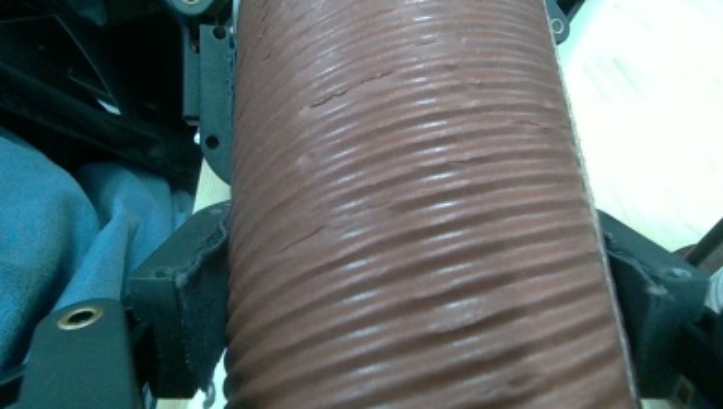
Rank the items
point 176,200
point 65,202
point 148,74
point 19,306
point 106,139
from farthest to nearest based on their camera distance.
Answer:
point 148,74 > point 176,200 > point 106,139 > point 65,202 > point 19,306

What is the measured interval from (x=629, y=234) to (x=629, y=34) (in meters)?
0.377

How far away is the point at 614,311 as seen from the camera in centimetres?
6.1

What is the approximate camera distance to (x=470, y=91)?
2.37 inches

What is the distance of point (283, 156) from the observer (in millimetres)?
64

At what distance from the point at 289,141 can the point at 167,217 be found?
0.783 ft

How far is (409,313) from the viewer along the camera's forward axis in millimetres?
51

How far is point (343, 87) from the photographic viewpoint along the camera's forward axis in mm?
62

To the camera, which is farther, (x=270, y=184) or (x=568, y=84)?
(x=568, y=84)

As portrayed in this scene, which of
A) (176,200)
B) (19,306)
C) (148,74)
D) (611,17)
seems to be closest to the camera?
(19,306)

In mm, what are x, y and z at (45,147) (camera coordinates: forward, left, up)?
(265, 211, 38)

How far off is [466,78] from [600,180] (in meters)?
0.243

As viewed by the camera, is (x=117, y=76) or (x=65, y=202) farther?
(x=117, y=76)

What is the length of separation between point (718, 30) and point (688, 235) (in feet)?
0.811

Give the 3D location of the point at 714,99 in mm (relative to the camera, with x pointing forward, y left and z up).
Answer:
(301, -266, 79)

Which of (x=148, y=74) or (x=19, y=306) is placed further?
(x=148, y=74)

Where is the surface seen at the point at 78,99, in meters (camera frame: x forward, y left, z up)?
(0.276, 0.196, 0.073)

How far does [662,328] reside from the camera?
66 millimetres

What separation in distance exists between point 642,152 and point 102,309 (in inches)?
12.49

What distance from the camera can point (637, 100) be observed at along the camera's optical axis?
30.5 centimetres

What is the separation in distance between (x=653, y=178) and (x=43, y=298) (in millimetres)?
347

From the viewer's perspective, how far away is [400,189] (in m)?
0.055

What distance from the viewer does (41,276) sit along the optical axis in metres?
0.181
